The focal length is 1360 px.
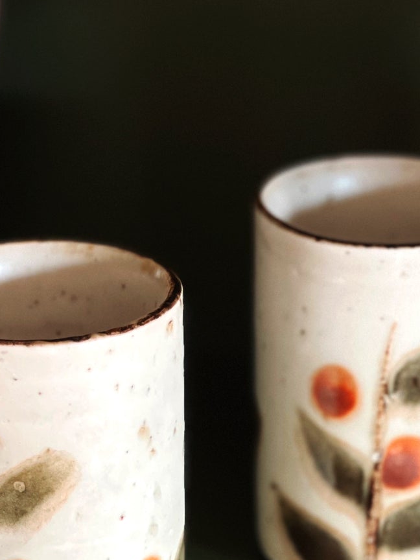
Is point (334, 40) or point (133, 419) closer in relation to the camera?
point (133, 419)

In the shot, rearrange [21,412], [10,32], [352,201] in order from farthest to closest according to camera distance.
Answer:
[10,32] → [352,201] → [21,412]

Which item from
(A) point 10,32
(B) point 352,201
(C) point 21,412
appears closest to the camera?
(C) point 21,412

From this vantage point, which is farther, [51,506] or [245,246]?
[245,246]

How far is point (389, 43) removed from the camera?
0.62 metres

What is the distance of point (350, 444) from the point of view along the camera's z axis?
491mm

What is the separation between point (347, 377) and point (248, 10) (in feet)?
0.71

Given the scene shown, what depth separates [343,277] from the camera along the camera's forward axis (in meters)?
0.47

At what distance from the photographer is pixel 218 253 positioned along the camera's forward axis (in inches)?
26.5

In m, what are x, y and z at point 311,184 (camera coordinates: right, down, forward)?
(0.04, -0.04, 0.54)

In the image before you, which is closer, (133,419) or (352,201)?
(133,419)

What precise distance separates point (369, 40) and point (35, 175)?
0.58ft

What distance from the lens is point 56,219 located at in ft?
2.24

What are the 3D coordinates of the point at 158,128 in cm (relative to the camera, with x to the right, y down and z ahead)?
(-2, -7, 66)

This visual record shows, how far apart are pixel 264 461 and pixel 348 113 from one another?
19 centimetres

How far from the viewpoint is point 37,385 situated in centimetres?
41

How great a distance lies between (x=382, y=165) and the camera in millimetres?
550

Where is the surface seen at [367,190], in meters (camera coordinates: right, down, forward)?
(0.06, -0.04, 0.55)

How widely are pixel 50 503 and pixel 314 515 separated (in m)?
0.12

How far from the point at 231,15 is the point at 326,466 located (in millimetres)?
233

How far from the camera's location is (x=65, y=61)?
65cm

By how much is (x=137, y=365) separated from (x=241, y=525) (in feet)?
0.54

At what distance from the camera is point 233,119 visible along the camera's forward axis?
65 centimetres
